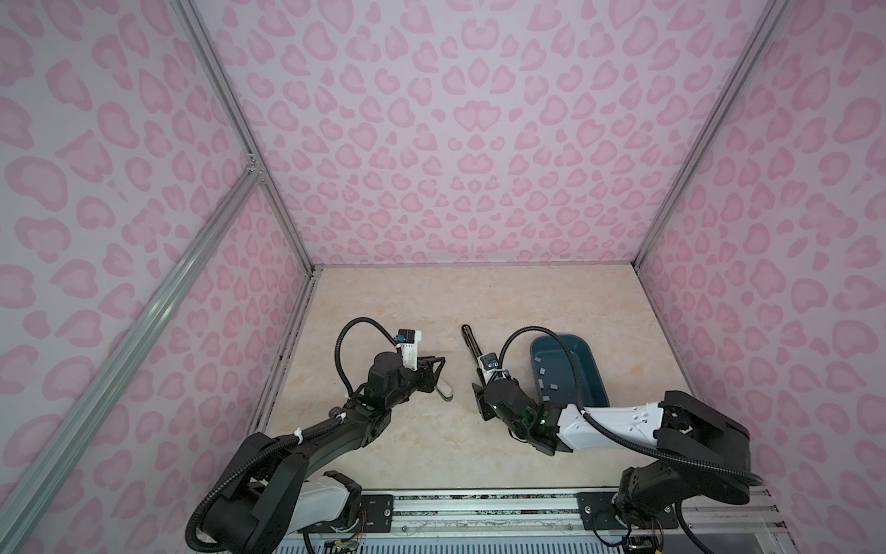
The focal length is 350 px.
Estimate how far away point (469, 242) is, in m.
1.194
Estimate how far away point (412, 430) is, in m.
0.869
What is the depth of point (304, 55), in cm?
78.4
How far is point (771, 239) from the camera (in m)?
0.764
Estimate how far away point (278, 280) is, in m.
1.099
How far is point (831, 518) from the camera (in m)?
0.645
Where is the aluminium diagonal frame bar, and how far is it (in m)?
(116, 368), 0.543 m
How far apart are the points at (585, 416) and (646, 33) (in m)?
0.820
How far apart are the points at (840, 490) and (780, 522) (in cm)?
17.0
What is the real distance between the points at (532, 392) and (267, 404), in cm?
72.5
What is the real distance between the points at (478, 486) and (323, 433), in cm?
42.3
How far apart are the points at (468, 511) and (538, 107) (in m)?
0.976
